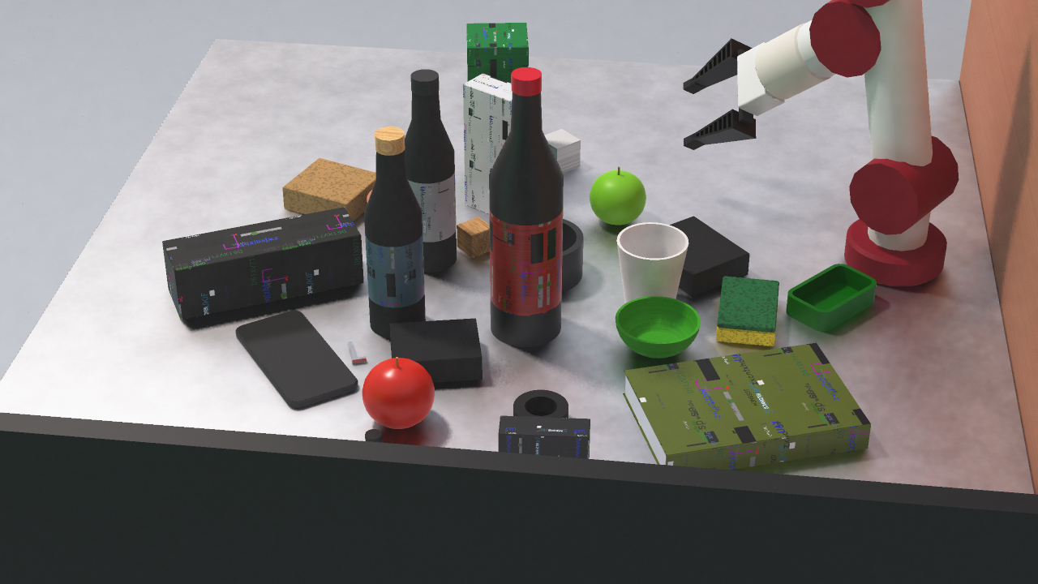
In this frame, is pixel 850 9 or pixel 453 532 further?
pixel 850 9

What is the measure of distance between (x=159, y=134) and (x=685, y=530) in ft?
4.193

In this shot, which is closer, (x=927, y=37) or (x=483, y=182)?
(x=483, y=182)

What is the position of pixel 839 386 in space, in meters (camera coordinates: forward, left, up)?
(1.766, -0.320, -0.094)

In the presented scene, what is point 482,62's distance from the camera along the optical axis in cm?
205.5

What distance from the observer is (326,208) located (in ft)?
6.832

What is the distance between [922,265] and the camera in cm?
195.8

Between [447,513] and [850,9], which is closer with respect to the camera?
[447,513]

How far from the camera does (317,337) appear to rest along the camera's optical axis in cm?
187.5

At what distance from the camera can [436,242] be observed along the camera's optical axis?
197.7 cm

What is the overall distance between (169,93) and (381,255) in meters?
2.235

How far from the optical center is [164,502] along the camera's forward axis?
1235 millimetres

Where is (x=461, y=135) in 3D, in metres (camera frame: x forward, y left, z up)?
(2.271, 0.073, 0.201)

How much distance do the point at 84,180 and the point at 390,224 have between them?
6.424 ft

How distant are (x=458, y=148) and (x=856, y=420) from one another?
0.727 meters

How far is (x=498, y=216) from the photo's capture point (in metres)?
1.802

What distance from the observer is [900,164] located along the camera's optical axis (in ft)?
6.272
